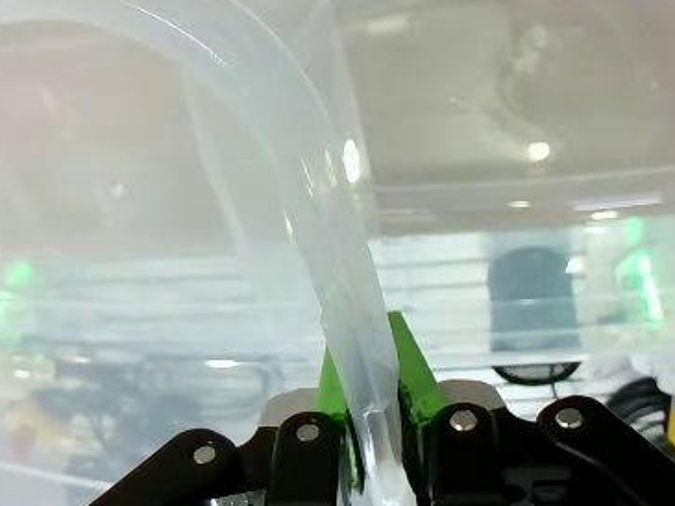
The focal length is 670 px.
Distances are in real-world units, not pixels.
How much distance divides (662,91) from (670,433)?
46.6 centimetres

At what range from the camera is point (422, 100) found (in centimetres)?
36.5

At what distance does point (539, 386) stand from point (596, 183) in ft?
0.817

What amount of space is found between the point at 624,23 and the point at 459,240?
0.172 meters

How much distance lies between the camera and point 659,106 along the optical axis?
0.342 meters

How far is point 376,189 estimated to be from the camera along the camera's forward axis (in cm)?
40.8

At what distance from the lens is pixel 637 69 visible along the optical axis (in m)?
0.331

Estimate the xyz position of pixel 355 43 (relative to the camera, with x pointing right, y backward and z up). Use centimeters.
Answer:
(1.0, -34.8, 11.2)

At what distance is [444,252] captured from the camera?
430 millimetres

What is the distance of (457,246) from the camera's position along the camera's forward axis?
1.401 feet

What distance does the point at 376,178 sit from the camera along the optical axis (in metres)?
0.403

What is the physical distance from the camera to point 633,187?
1.240 feet

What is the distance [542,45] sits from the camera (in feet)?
1.091

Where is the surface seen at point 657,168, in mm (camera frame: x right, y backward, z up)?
(191, -367, 48)

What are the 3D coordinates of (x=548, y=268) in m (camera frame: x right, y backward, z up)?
(0.137, -0.424, -0.012)

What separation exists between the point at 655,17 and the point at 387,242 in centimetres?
21.4
